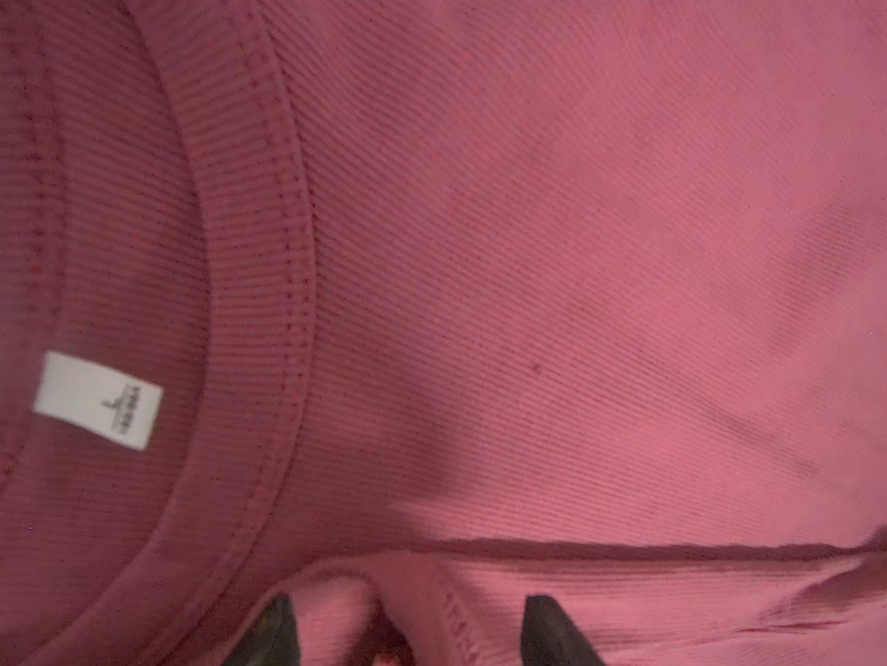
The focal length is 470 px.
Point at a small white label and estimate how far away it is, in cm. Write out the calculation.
Pixel: (88, 395)
Edge pixels: (86, 428), (108, 367)
Apparent size = sqrt((108 - 86)^2 + (428 - 367)^2) = 65 px
Real size ≈ 1.1 cm
Distance from the camera = focal length * real size / apparent size = 470 * 1.1 / 65 = 8.0 cm
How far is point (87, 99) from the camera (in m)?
0.079
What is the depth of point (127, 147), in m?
0.083
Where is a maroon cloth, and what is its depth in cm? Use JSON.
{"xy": [575, 257], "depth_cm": 11.1}
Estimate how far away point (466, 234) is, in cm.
10.2
